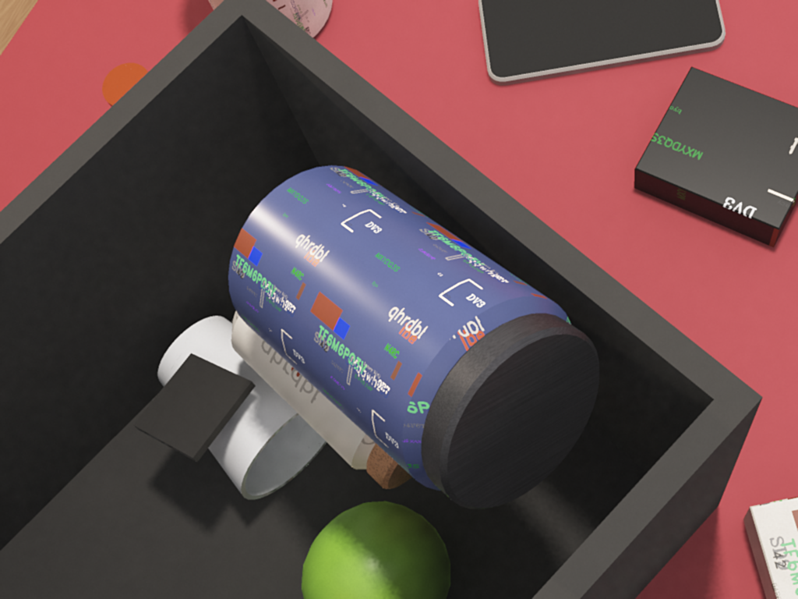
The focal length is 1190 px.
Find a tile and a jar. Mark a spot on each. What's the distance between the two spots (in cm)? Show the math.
Tile: at (194, 406), depth: about 63.2 cm
Jar: at (414, 335), depth: about 44.2 cm
Difference in the image plane: about 12.2 cm
Depth difference = 63.2 - 44.2 = 19.0 cm
Straight-line distance = sqrt(difference in the image plane^2 + depth difference^2) = sqrt(12.2^2 + 19.0^2) = 22.6 cm
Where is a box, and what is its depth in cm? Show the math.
Position in the image: (725, 157)
Opposite edges: (702, 217), (755, 91)
Apparent size = sqrt((755 - 702)^2 + (217 - 91)^2) = 137 px
Real size: about 8.0 cm
Depth = focal length * real size / apparent size = 1190 * 8.0 / 137 = 69.5 cm
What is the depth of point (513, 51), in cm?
76.4
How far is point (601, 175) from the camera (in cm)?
73.2
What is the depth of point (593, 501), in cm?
66.1
